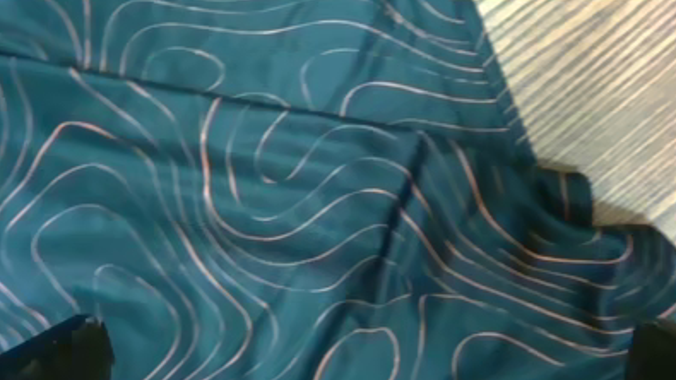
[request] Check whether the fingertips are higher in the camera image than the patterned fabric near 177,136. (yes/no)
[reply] no
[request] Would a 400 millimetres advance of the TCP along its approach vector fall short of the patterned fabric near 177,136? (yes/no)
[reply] no
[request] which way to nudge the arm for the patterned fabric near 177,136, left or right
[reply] left
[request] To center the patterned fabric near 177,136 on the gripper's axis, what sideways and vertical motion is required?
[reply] 105 millimetres to the left and 50 millimetres down
